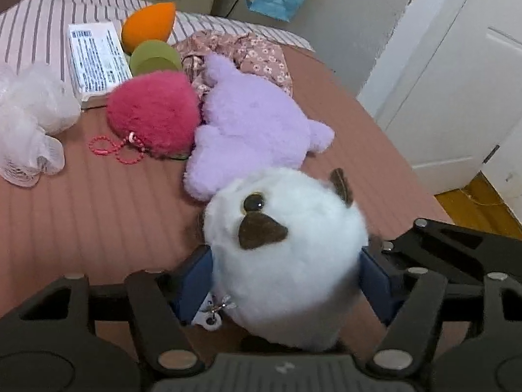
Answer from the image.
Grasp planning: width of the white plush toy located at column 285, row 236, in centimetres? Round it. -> 6 centimetres wide.
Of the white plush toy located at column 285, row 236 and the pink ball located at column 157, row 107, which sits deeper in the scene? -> The pink ball is the more distant one.
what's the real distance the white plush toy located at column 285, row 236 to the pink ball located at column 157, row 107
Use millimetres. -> The distance is about 125 millimetres.
